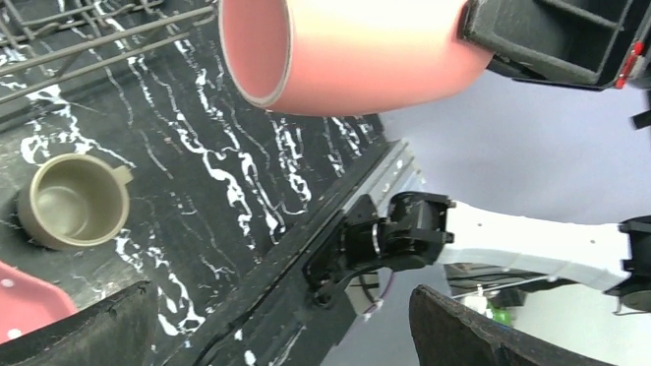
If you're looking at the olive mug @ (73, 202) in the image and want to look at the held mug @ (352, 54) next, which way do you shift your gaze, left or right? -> right
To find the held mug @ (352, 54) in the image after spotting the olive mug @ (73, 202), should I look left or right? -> right
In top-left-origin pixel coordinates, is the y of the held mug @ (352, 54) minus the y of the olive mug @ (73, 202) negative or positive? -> negative
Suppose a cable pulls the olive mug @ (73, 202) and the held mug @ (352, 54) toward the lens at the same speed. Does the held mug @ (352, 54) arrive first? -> yes
